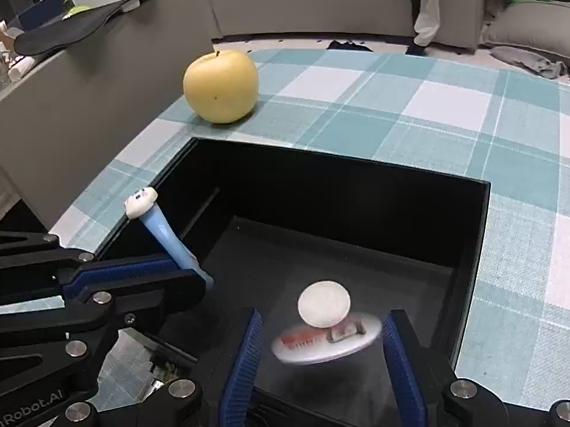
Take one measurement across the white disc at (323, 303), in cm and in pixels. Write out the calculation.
Physical size ~ 2.9 cm
Edges: (299, 312), (349, 295)
Apparent size = sqrt((349 - 299)**2 + (312 - 295)**2) = 53 px
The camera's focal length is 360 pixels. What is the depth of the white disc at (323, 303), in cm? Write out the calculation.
Distance = focal length * physical size / apparent size = 360 * 2.9 / 53 = 19.7 cm
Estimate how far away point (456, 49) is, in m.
1.161
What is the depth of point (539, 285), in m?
0.189
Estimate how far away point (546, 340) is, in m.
0.167
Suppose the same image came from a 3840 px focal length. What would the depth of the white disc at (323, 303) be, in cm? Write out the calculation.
Distance = focal length * physical size / apparent size = 3840 * 2.9 / 53 = 210.1 cm
